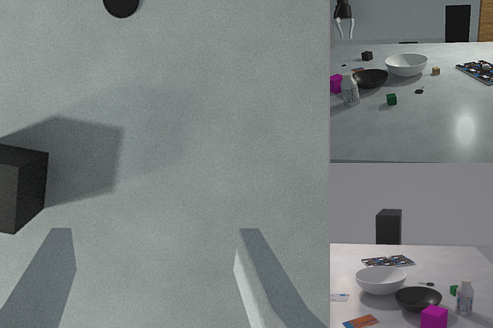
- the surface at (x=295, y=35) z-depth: 0.18 meters.
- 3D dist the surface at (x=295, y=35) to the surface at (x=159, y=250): 0.16 meters.
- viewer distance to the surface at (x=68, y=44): 0.18 meters.
